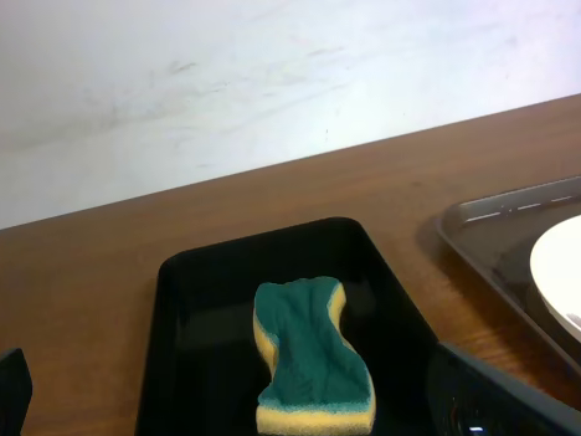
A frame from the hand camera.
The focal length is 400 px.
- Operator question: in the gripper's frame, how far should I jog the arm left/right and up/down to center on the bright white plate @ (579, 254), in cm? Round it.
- 27 cm right, 9 cm down.
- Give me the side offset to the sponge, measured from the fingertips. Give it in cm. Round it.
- 5 cm right.
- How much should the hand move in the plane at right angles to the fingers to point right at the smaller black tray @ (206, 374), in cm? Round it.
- 2 cm left, 17 cm down.
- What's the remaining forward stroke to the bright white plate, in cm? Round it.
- 20 cm.
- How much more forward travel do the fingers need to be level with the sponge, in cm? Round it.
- 9 cm.
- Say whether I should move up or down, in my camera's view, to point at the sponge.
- Down.
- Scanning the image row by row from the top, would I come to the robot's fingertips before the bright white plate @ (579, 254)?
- No.
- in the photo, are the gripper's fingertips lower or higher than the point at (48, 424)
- Higher.
